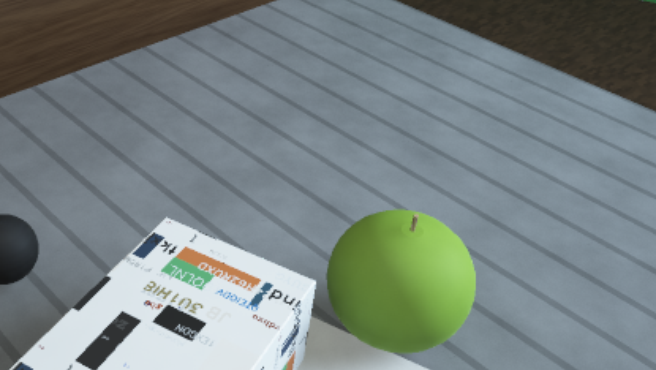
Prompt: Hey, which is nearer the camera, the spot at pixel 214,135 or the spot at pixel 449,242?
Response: The spot at pixel 449,242.

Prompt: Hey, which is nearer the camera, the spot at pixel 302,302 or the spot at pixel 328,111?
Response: The spot at pixel 302,302.

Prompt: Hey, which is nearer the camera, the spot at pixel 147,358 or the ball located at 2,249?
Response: The spot at pixel 147,358.

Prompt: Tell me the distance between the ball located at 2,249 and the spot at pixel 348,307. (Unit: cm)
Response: 20.0 centimetres.

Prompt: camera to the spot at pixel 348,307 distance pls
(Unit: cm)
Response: 41.7 centimetres.

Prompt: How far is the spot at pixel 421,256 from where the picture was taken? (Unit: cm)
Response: 40.8 centimetres.

